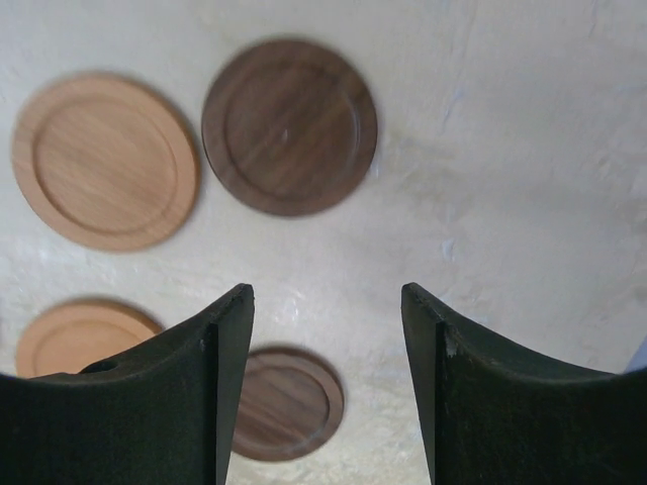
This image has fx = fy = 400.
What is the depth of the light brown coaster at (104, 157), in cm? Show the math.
Actual span ~ 8.8 cm
Edge pixels: (70, 78), (138, 247)
Span in the image = sqrt((138 - 70)**2 + (247 - 78)**2) = 182 px
Distance = focal length * actual span / span in the image = 400 * 8.8 / 182 = 19.3 cm
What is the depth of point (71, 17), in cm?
18.3
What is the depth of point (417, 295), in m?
0.128
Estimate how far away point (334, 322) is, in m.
0.249
